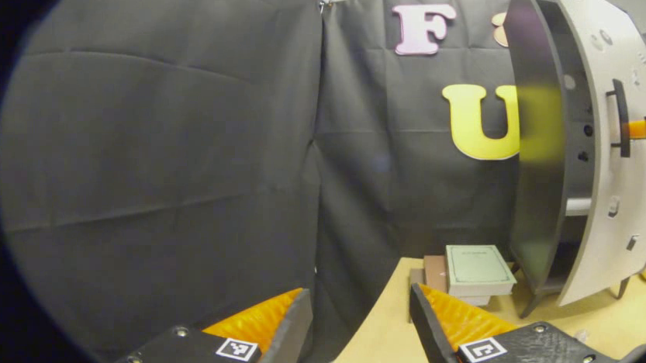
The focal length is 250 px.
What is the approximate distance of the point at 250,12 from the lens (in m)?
0.632

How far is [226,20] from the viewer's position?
568 millimetres

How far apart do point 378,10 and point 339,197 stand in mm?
984

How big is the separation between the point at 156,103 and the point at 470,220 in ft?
3.432

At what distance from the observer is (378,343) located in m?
0.436

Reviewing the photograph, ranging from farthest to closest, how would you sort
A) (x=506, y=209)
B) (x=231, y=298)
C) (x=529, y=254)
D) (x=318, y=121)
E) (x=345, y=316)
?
(x=345, y=316)
(x=318, y=121)
(x=506, y=209)
(x=231, y=298)
(x=529, y=254)

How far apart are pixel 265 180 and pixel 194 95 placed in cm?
36.7

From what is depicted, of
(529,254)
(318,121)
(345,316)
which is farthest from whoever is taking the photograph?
(345,316)

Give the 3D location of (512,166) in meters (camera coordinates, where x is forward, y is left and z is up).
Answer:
(0.681, -0.656, 0.052)

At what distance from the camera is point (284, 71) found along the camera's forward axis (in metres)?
0.826

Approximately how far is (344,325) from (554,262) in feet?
3.503

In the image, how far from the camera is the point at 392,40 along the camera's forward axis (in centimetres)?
85.1

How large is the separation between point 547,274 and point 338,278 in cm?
87.9

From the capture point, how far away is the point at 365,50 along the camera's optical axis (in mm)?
894

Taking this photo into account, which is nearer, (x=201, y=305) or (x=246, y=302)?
(x=201, y=305)

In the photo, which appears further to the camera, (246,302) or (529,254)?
(246,302)

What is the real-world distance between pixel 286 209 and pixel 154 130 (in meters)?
0.527

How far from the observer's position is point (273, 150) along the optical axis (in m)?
0.805

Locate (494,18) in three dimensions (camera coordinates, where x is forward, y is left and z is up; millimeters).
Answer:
(650, -710, 809)

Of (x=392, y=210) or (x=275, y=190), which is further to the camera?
(x=392, y=210)

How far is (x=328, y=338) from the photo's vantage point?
104.6cm

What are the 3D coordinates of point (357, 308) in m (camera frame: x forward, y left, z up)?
(1.069, -0.142, -0.712)

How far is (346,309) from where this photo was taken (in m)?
1.088
